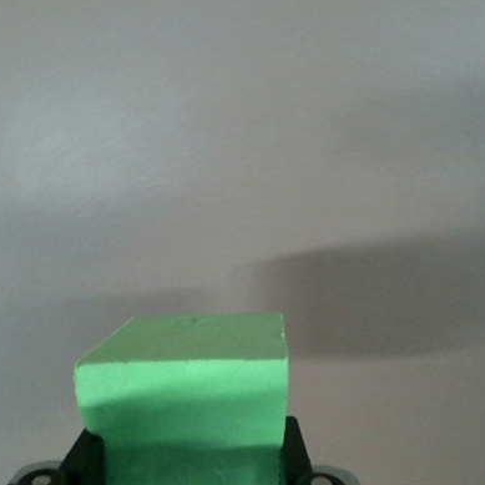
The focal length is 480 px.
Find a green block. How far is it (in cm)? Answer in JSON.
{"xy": [183, 394], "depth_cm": 12.7}
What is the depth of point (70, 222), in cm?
28.6
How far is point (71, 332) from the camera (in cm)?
30.7
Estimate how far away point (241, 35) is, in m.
0.24
